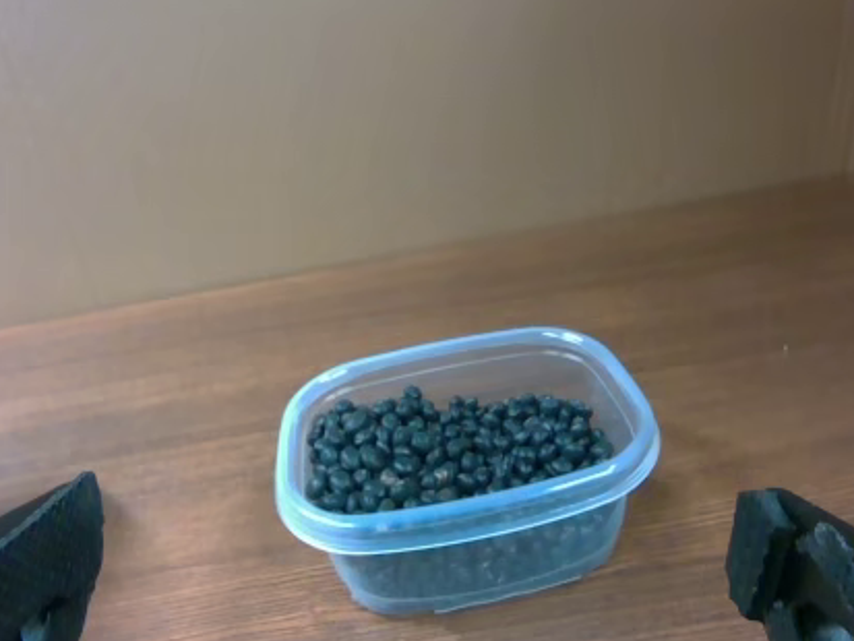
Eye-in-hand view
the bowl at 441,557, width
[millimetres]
~154 mm.

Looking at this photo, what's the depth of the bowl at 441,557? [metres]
~0.260 m.

